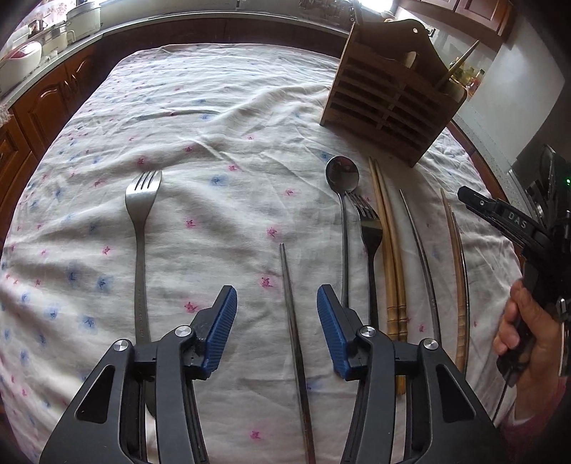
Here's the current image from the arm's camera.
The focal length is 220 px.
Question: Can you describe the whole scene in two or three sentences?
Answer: Forks, a spoon and several thin wooden and dark sticks are laid out on a white cloth with a small floral pattern. A brown slatted wooden holder stands at the back, with kitchen cabinets and a counter behind it. A black two-fingered gripper reaches in from the bottom, and a person's hand holds another black device at the right.

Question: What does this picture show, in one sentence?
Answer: It shows an open black gripper over a cloth-covered surface set with utensils and thin sticks in a kitchen.

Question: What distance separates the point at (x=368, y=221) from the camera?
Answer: approximately 6.4 inches

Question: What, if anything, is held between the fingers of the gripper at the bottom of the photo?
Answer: The gripper is open and holding nothing.

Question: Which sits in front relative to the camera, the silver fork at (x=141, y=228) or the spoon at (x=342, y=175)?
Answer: the silver fork

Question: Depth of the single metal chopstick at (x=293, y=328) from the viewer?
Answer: approximately 5.0 inches

